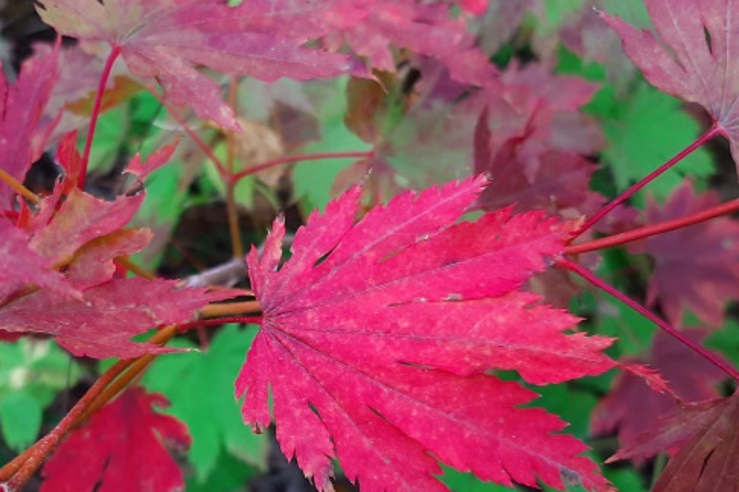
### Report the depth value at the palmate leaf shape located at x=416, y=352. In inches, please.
The distance between the lens and the palmate leaf shape located at x=416, y=352 is 7 inches.

